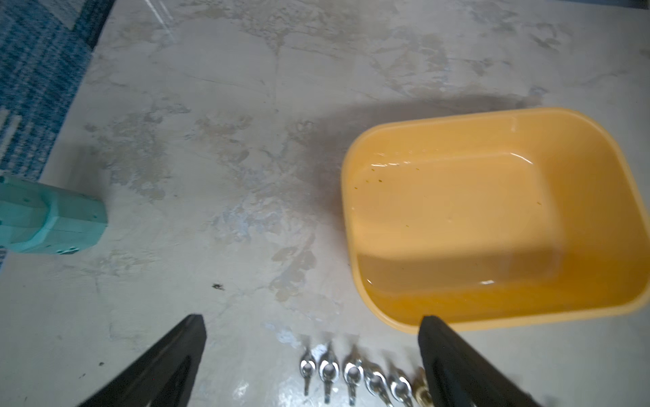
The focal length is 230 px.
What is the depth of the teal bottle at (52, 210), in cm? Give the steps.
Actual size ≈ 6.2 cm
Endpoints: (51, 253), (54, 186)
Size in the image = √((54 - 51)² + (253 - 186)²) = 67 px
Distance = focal length · actual size / size in the image = 230 · 6.2 / 67 = 21.3 cm
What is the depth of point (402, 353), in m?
0.223
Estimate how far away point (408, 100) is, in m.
0.281
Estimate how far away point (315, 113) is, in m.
0.281
